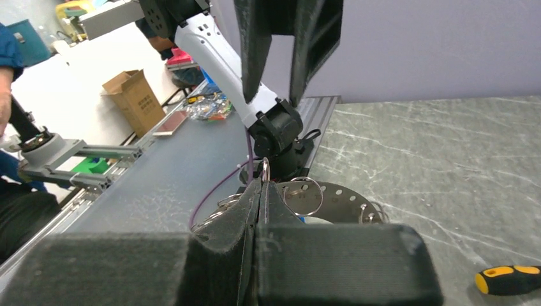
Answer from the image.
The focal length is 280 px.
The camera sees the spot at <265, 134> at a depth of 45.6 cm.
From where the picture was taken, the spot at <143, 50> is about 288.0 cm away.
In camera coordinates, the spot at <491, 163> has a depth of 45.1 cm.
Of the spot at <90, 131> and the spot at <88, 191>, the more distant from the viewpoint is the spot at <90, 131>.
